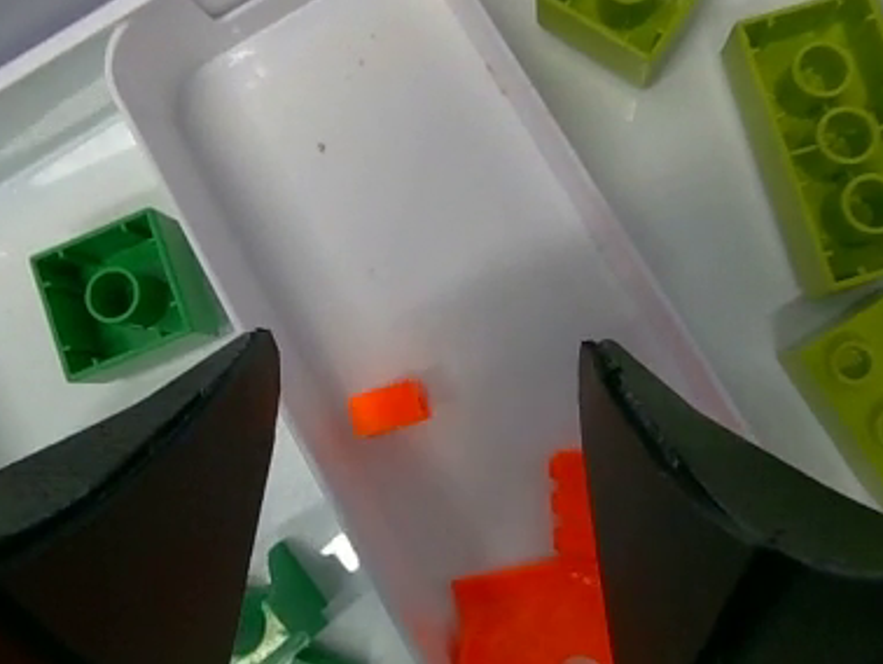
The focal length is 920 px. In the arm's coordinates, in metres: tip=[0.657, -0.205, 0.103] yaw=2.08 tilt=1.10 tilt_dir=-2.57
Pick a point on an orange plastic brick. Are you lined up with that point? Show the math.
Orange plastic brick: at (388, 407)
Going straight down, the gripper lands at: (471, 383)
Offset right in the image ~ -0.019 m
Offset up in the image ~ -0.007 m
Image right, in the arm's axes = (cos(yaw), sin(yaw)) = (cos(2.08), sin(2.08)) = (-0.487, 0.873)
Image up, in the arm's axes = (-sin(yaw), cos(yaw)) = (-0.873, -0.487)
Move = offset right * image right + offset up * image up = -0.019 * (-0.487, 0.873) + (-0.007) * (-0.873, -0.487) = (0.015, -0.013) m
New position = tip + move = (0.657, -0.205) + (0.015, -0.013) = (0.672, -0.218) m
Length of the move = sqrt(0.015**2 + (-0.013)**2) = 0.01985 m
Lined up (within 0.02 m)? 0.01985 < 0.02, so yes
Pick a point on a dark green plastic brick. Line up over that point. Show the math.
Dark green plastic brick: at (124, 291)
Going straight down, the gripper lands at: (471, 383)
Offset right in the image ~ -0.084 m
Offset up in the image ~ 0.020 m
Image right, in the arm's axes = (cos(yaw), sin(yaw)) = (cos(2.08), sin(2.08)) = (-0.487, 0.873)
Image up, in the arm's axes = (-sin(yaw), cos(yaw)) = (-0.873, -0.487)
Move = offset right * image right + offset up * image up = -0.084 * (-0.487, 0.873) + 0.020 * (-0.873, -0.487) = (0.023, -0.083) m
New position = tip + move = (0.657, -0.205) + (0.023, -0.083) = (0.680, -0.288) m
Length of the move = sqrt(0.023**2 + (-0.083)**2) = 0.086 m
Already lined up (within 0.02 m)? 0.086 >= 0.02, so no
